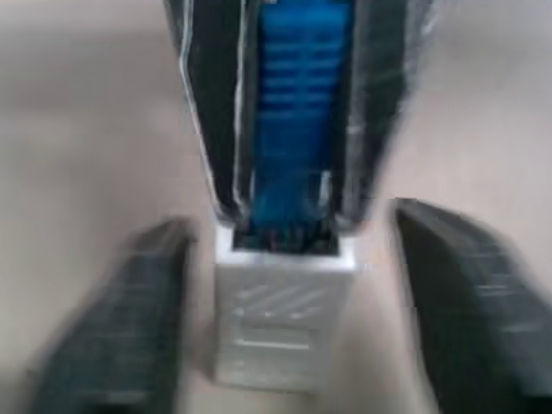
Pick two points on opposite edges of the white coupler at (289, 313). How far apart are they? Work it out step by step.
True span ≈ 2.0 cm
Opposite edges: (215, 307), (335, 317)
Apparent span = sqrt((335 - 215)^2 + (317 - 307)^2) = 120 px
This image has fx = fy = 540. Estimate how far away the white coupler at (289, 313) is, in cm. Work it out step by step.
Distance from the camera = focal length * true span / apparent span = 540 * 2.0 / 120 = 9.0 cm
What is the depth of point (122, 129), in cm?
12.6
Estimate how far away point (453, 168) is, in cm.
12.5
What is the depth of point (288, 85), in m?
0.063
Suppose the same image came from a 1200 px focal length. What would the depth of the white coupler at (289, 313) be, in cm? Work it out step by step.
Distance from the camera = focal length * true span / apparent span = 1200 * 2.0 / 120 = 20.0 cm
